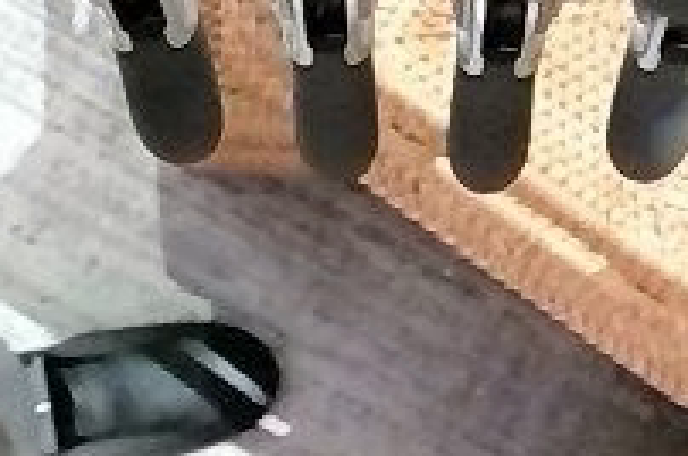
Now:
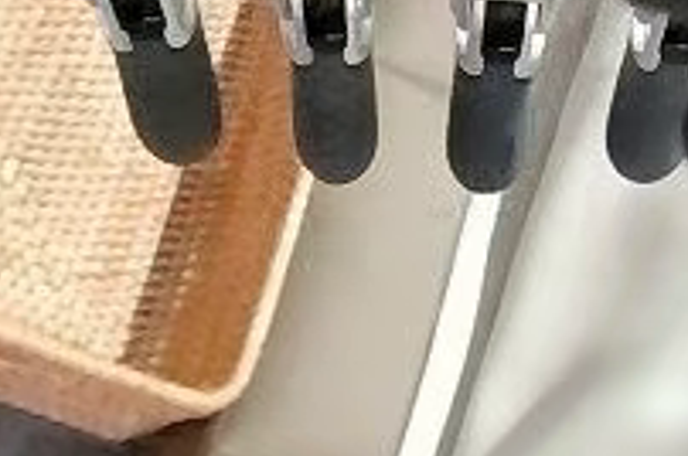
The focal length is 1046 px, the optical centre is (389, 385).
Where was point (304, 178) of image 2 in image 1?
out of view
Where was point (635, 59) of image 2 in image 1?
on the gripper
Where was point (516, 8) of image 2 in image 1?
on the gripper
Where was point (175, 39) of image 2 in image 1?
on the gripper
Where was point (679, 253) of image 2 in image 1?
out of view
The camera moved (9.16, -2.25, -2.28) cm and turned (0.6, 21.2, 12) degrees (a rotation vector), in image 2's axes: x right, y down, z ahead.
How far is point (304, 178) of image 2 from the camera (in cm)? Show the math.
In image 1: out of view, so can't triangulate
Depth by eye: about 46.2 cm
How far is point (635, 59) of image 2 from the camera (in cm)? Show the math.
In image 1: it moves with the camera, so can't triangulate
Depth by eye: about 14.2 cm
